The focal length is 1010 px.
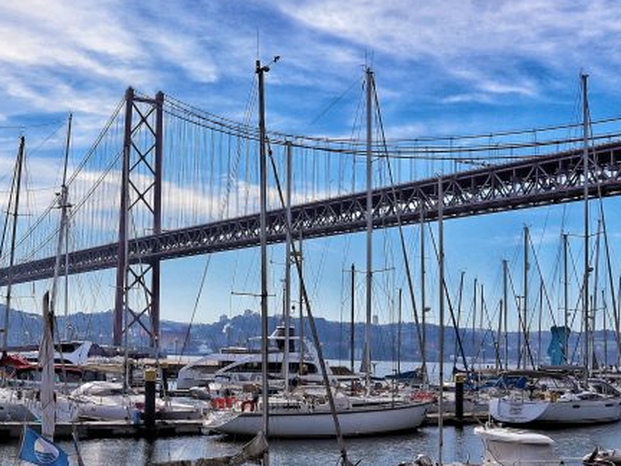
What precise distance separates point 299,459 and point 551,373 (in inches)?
1402

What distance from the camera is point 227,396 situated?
51.4 m

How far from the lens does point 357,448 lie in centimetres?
4095

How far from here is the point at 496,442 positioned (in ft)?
89.4

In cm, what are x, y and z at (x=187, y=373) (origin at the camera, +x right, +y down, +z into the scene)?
(-866, 988, 7039)

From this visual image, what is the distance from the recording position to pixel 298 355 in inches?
2353

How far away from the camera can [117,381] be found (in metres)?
61.2

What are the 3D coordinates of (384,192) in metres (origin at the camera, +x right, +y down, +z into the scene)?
(5.43, -3.01, 77.86)

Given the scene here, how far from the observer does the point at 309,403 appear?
43.7 m

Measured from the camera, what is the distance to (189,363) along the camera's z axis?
247ft

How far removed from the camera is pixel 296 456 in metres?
36.2

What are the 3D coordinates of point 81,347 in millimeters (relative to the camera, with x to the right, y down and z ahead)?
(-17829, 8903, 77096)

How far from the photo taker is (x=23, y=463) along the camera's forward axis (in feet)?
108
